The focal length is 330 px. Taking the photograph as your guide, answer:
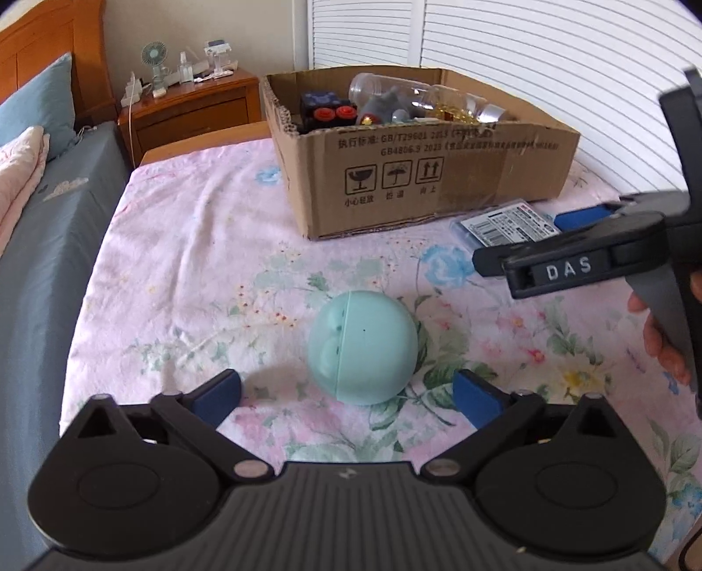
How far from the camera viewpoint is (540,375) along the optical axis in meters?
0.152

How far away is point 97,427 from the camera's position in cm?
6.6

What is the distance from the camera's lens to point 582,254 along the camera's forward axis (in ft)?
0.358

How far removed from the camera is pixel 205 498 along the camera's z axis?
0.159 ft

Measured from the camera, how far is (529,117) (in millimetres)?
260

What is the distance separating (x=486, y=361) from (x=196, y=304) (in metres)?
0.170

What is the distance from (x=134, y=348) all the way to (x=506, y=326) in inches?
8.61

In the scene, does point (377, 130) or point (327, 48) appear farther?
point (327, 48)

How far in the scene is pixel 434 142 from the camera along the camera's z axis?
18.4cm

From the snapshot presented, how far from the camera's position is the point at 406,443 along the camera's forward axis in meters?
0.134

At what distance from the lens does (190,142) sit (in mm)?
351

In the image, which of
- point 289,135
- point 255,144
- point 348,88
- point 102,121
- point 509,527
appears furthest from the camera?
point 102,121

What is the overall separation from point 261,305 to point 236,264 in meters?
0.042

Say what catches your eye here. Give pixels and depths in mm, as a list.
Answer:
- pale green ball (361, 346): 140 mm
- flowered bed cover (184, 272): 201 mm

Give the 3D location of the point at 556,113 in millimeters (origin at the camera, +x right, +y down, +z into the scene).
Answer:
(375, -324, 426)

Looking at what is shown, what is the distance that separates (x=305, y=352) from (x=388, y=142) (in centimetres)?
12.8

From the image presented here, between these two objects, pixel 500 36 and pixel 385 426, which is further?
pixel 500 36

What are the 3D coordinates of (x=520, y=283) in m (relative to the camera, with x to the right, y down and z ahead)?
(0.078, -0.006, 0.133)
